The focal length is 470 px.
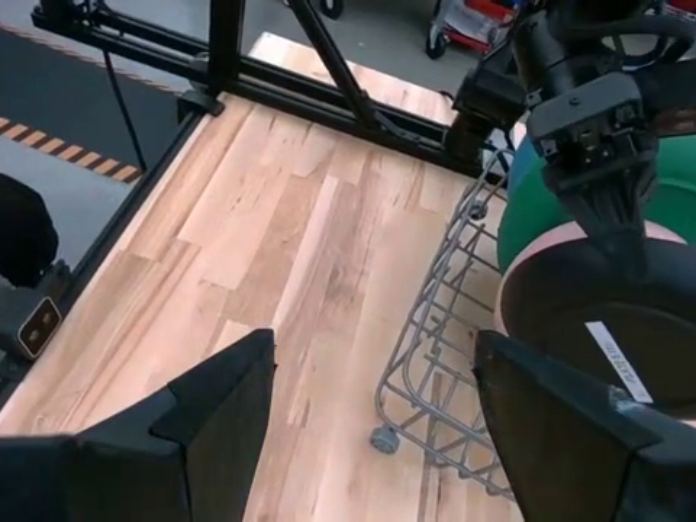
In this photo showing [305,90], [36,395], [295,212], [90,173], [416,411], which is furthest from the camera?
[90,173]

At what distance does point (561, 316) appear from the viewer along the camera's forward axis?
0.355 m

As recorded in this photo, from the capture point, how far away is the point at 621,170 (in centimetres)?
29.8

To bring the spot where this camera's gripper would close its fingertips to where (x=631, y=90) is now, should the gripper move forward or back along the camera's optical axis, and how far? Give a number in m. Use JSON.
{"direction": "forward", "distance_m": 0.140}

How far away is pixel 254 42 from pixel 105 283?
0.493m

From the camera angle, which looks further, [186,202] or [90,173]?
[90,173]

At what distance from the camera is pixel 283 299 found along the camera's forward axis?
0.503 metres

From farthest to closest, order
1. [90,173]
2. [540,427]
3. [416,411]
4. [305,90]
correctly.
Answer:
[90,173], [305,90], [416,411], [540,427]

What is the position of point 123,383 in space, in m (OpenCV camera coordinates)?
(-0.201, 0.110, 0.411)

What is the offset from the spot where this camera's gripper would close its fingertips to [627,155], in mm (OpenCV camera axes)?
(164, -84, 183)

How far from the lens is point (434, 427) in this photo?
46.0cm

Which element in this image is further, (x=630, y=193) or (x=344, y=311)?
(x=344, y=311)

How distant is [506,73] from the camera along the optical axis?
600mm

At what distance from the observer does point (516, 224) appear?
0.484 m

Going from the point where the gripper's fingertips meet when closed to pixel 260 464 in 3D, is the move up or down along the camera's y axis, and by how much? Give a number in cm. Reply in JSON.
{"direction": "down", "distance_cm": 15.7}

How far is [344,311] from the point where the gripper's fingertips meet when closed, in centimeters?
40.7

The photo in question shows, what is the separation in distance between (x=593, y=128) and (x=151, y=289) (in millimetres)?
408

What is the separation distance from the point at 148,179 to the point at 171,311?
0.183 m

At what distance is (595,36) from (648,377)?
244mm

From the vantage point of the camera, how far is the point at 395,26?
247.2 centimetres

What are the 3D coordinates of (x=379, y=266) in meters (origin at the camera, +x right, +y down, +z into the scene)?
(0.036, 0.006, 0.562)

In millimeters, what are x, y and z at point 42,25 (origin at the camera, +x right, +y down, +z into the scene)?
(-438, -338, 654)

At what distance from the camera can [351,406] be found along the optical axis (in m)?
0.454

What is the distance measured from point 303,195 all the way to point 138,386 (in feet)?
0.984

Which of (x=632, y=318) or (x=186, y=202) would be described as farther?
(x=186, y=202)

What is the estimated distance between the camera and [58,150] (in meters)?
1.521

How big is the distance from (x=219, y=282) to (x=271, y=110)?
30.4cm
